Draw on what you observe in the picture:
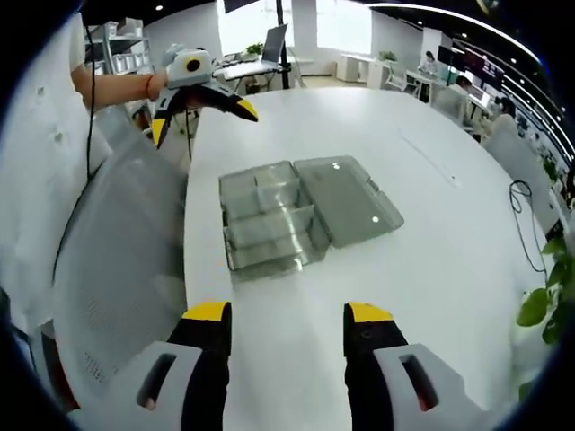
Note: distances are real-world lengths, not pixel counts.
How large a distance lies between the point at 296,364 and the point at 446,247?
0.929 ft

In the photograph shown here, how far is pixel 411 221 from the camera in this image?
266 mm

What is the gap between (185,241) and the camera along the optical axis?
26.1 cm

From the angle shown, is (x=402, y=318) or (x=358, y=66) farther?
(x=358, y=66)

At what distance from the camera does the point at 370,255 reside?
9.34 inches

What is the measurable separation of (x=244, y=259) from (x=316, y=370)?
16.4cm

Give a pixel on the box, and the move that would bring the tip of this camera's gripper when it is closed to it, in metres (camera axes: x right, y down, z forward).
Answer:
[268, 223], offset (-0.028, -0.058, 0.104)

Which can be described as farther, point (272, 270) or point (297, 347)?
point (272, 270)

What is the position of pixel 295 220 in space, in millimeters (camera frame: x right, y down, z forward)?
(8, 1, 238)

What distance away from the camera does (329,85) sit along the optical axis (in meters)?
3.250

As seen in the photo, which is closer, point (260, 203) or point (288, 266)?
point (288, 266)

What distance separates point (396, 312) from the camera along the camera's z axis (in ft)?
0.613

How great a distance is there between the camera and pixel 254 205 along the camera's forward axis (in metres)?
0.275

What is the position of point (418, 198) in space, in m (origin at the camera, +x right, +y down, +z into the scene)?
(0.244, -0.039, 0.296)

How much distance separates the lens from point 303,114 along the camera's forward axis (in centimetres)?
51.6

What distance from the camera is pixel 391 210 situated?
0.247m

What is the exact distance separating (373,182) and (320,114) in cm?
35.6

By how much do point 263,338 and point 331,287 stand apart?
0.099 metres
